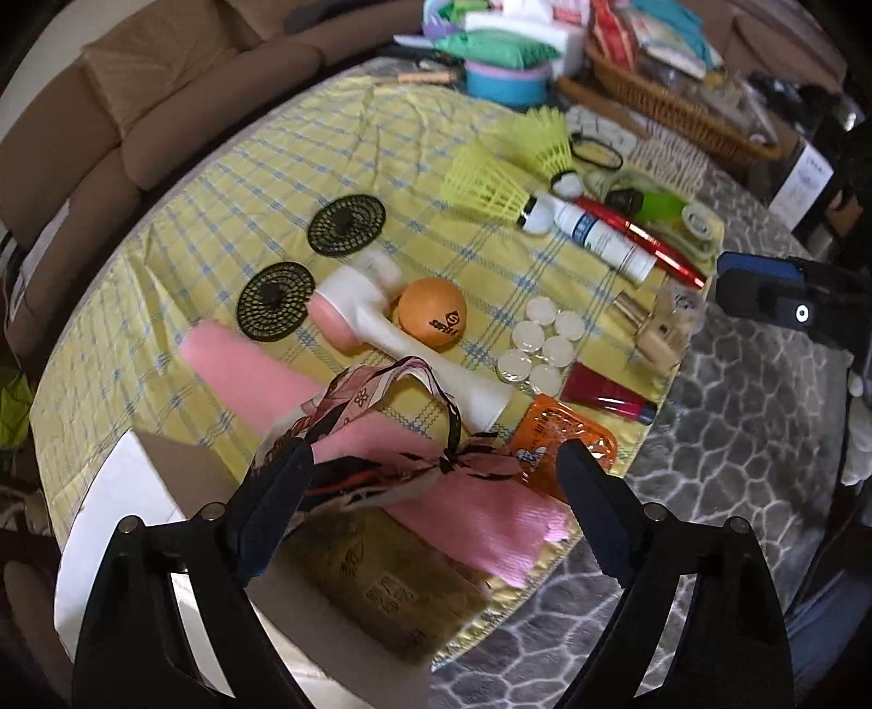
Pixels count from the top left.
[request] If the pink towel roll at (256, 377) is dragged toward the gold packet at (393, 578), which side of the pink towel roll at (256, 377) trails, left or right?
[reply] Left
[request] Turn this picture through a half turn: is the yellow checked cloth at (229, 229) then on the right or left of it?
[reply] Right
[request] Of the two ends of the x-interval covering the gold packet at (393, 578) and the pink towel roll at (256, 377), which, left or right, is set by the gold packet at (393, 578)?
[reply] Right
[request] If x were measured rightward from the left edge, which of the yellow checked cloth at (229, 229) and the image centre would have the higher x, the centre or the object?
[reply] The centre
